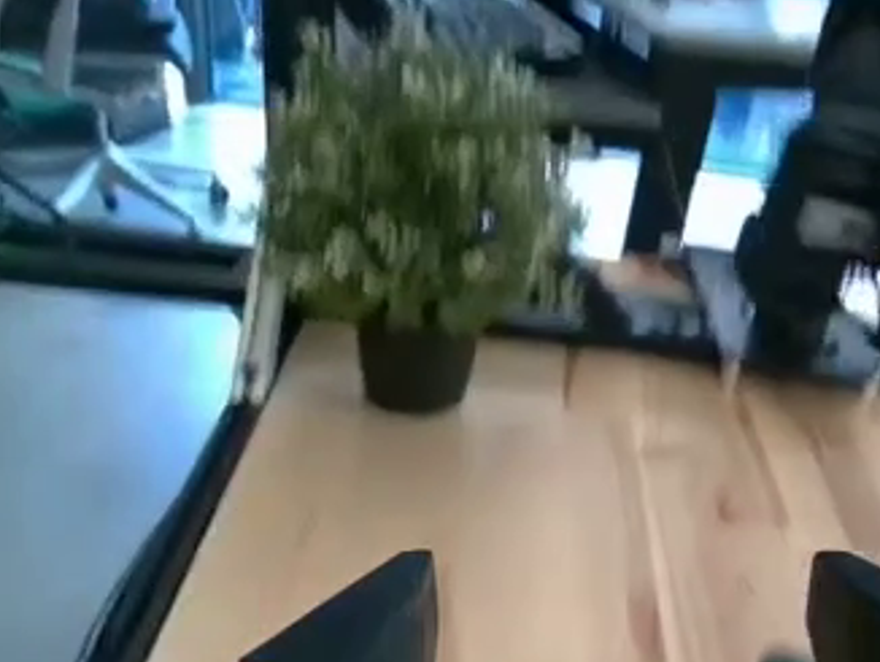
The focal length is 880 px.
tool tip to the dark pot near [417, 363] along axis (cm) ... 40
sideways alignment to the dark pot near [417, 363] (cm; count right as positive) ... -9
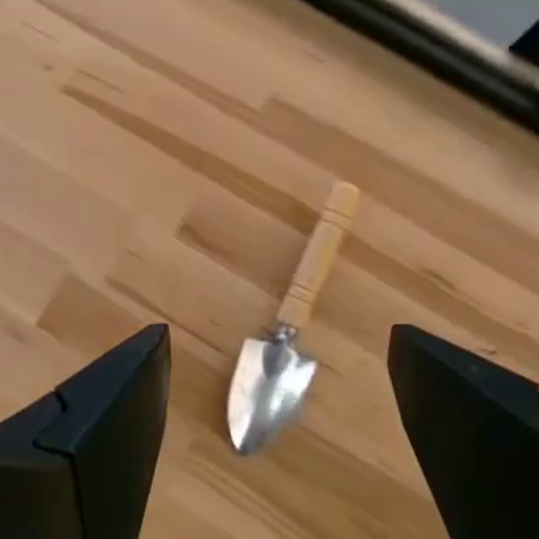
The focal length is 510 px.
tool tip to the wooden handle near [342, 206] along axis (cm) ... 22
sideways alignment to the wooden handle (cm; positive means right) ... +5
